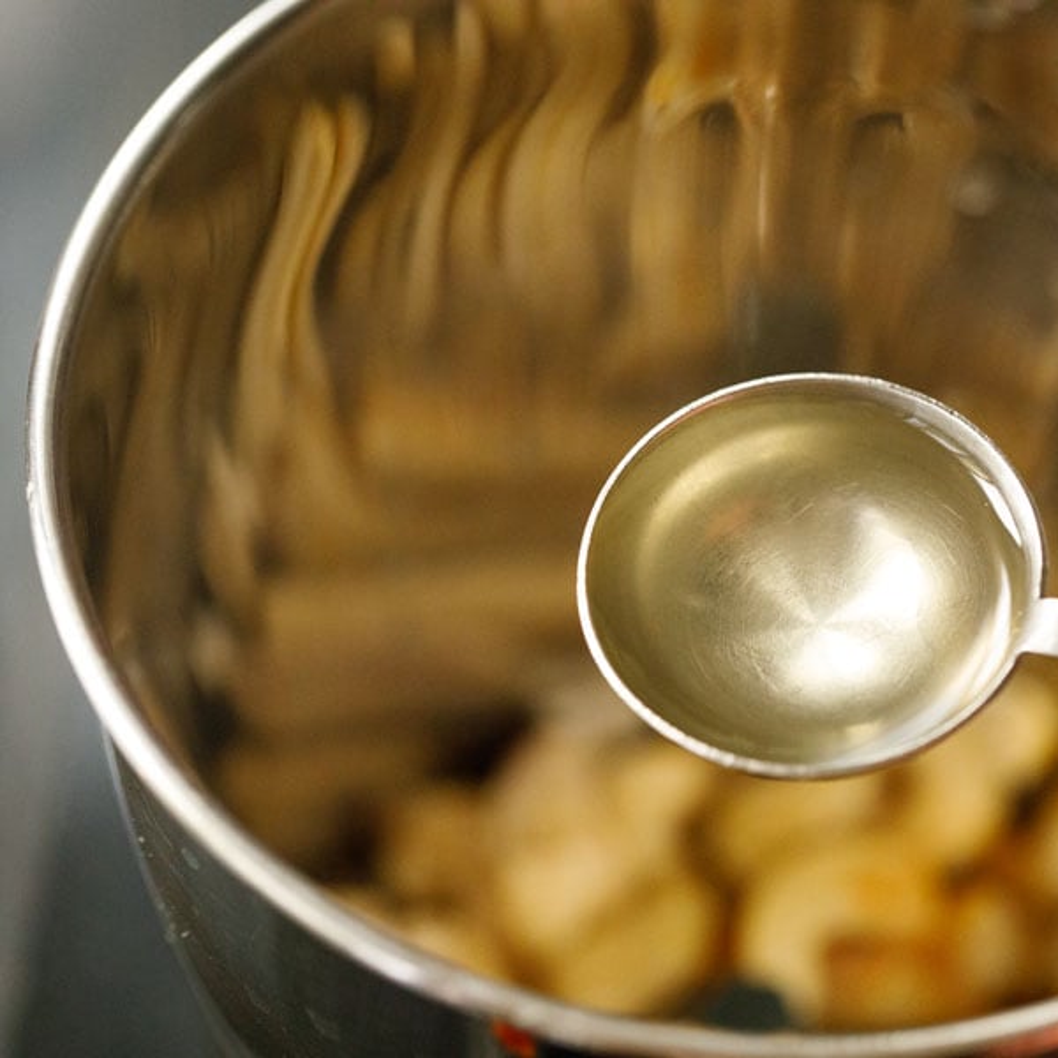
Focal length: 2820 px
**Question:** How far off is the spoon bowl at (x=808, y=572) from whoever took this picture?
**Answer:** ~10.5 inches.

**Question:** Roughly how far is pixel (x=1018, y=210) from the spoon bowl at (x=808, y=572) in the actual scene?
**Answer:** ~1.9 inches.

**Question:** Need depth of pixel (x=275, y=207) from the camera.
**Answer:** ~10.5 inches.

